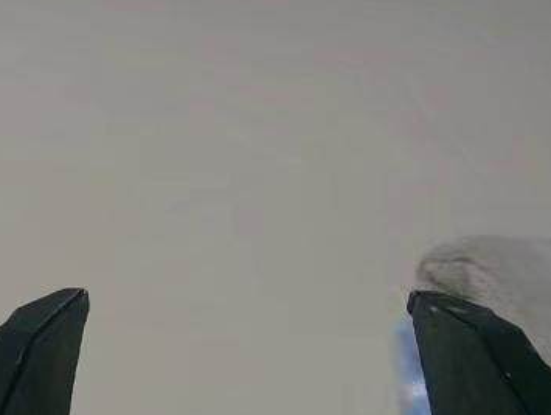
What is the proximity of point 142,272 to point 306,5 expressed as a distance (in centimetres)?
46.9

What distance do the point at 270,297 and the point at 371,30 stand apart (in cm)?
40.5

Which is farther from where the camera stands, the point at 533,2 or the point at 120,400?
the point at 533,2

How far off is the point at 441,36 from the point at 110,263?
437 mm

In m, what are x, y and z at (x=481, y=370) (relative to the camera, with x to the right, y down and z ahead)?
(0.032, 0.026, 0.099)

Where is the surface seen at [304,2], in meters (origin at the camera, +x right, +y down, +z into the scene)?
(0.029, -0.215, 0.677)

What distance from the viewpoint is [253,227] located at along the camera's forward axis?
32.0cm

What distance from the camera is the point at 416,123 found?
0.442 m

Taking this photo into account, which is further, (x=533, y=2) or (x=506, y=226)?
(x=533, y=2)

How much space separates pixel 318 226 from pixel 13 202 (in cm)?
16.5

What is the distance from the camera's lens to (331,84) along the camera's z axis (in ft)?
1.616

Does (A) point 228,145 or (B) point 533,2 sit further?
(B) point 533,2

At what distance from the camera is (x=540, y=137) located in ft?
1.438

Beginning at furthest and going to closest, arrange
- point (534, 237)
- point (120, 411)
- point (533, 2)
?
point (533, 2), point (534, 237), point (120, 411)

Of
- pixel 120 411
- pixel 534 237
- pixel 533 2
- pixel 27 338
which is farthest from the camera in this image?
pixel 533 2

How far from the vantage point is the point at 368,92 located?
18.98 inches

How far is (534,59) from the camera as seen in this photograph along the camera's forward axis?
1.862 feet

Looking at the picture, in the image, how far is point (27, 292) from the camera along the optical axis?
26.0cm

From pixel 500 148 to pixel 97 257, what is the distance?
271 millimetres

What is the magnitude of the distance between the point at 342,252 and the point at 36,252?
0.150 m

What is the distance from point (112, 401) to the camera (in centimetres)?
21.6

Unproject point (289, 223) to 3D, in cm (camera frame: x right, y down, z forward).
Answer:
(0.7, 0.9, 32.6)

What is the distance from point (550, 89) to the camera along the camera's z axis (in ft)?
1.684
